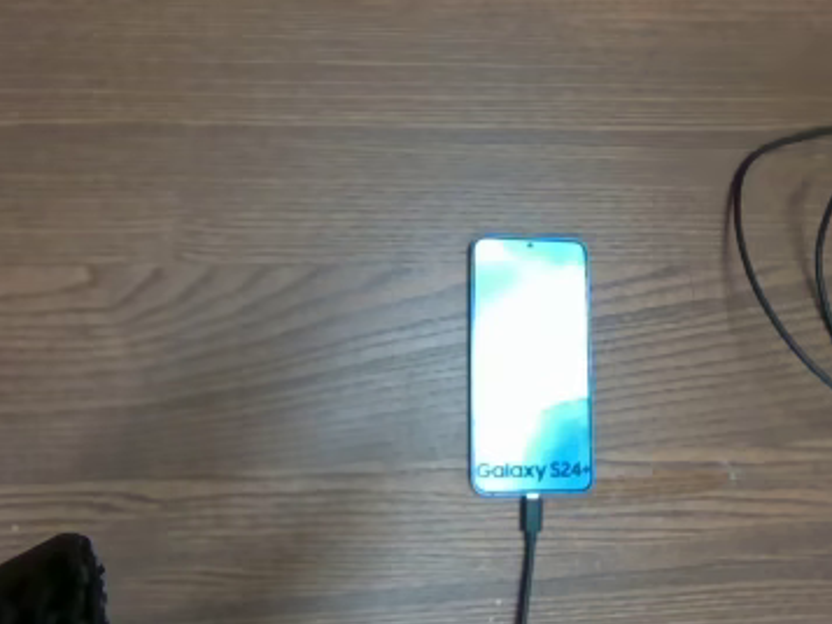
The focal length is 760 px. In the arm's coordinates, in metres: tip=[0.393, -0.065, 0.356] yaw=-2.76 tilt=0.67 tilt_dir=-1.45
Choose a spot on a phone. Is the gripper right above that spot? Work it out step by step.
Phone: pixel (530, 271)
Spot straight below the gripper: (339, 476)
Error right in the picture ≈ 0.113 m
Error up in the picture ≈ 0.128 m
Picture right, in the arm's axes = (cos(yaw), sin(yaw)) = (cos(-2.76), sin(-2.76)) = (-0.928, -0.372)
Picture up, in the arm's axes = (-sin(yaw), cos(yaw)) = (0.372, -0.928)
Move = error right × picture right + error up × picture up = 0.113 × (-0.928, -0.372) + 0.128 × (0.372, -0.928) = (-0.057, -0.161) m
New position = tip + move = (0.393, -0.065) + (-0.057, -0.161) = (0.336, -0.226) m
Distance to move = √((-0.057)² + (-0.161)²) = 0.171 m
Lined up (within 0.02 m)? 0.171 ≥ 0.02, so no
